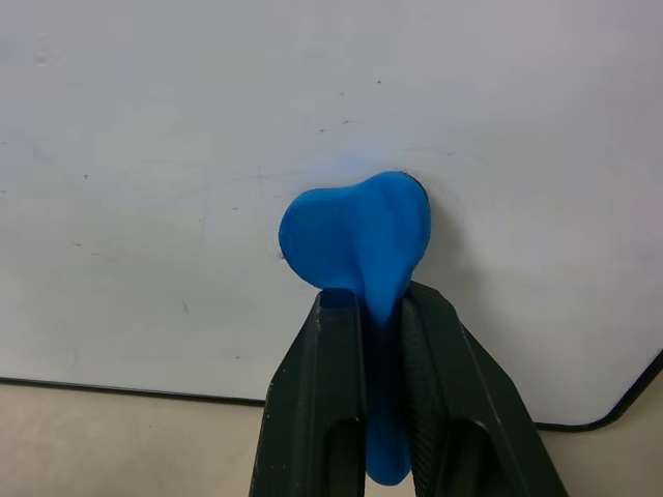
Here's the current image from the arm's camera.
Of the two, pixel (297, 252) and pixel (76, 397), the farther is pixel (76, 397).
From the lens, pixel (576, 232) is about 93 mm away.
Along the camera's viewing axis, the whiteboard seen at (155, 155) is 94 mm out.
